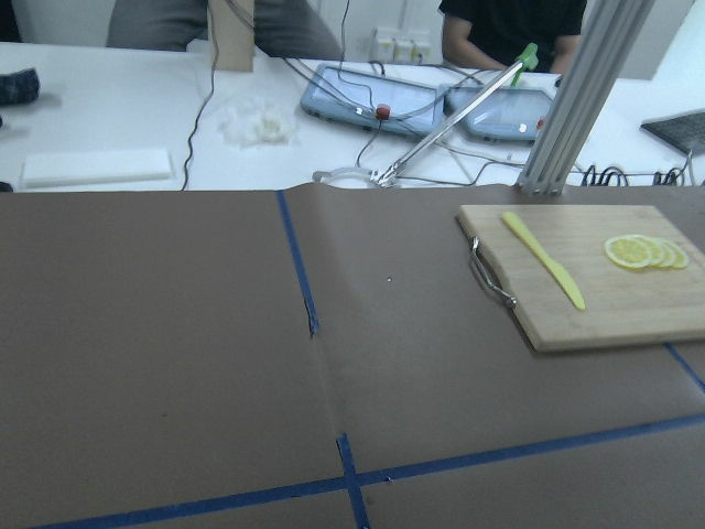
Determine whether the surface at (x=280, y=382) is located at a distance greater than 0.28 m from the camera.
yes
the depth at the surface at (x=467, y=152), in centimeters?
106.6 cm
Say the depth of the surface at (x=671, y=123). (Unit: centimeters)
130.9 cm
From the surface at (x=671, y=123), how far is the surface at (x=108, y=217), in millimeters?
1348 mm
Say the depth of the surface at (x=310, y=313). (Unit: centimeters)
53.5 cm
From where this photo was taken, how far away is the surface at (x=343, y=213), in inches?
26.3 in
